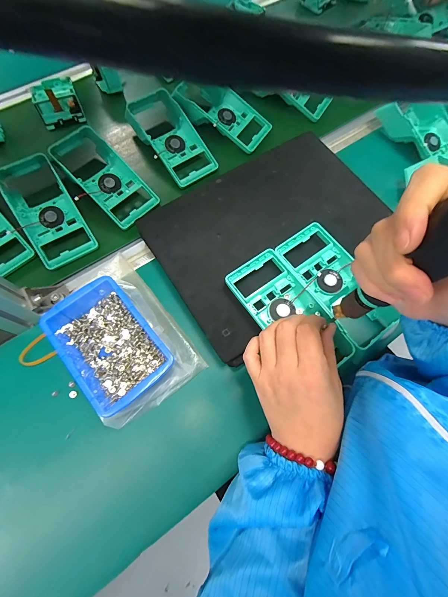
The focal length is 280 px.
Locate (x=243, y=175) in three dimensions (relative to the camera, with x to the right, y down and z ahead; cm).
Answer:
(3.1, -19.3, 43.4)

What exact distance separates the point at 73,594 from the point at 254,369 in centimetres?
30.3

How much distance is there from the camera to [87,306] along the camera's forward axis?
1.206 ft

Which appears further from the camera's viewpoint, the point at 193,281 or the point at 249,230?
the point at 249,230

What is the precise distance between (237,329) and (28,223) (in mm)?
349

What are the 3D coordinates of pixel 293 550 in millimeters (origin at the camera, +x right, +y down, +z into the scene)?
(56, 205, 224)

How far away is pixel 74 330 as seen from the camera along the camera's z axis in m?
0.359

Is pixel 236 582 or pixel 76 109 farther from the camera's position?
pixel 76 109

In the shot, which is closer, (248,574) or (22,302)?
(248,574)

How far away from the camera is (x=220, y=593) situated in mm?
234

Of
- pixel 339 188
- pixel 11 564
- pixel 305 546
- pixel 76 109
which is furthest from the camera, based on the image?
pixel 76 109

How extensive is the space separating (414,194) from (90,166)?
1.678 ft

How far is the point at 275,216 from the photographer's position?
0.417m

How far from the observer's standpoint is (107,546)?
31.1 centimetres

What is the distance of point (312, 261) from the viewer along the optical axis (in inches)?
14.75

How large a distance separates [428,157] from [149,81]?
0.540 m

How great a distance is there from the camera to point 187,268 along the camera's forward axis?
1.225 ft

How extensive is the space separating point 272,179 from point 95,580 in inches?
21.61

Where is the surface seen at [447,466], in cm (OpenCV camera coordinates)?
(15.1, 11.3, 18.6)

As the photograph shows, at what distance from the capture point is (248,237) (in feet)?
1.329

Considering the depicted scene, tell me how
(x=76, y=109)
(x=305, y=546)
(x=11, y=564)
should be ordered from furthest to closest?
(x=76, y=109) > (x=11, y=564) > (x=305, y=546)

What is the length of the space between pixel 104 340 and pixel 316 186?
39.1cm

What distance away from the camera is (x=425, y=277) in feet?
0.536
